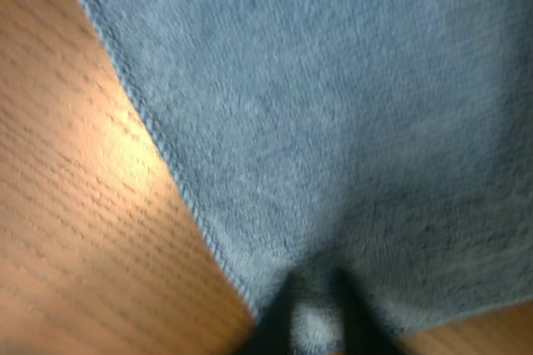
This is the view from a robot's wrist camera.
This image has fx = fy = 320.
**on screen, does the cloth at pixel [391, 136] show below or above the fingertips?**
above

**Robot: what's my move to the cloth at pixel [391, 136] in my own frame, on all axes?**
2.0 centimeters to the right, 4.6 centimeters up, 0.7 centimeters forward

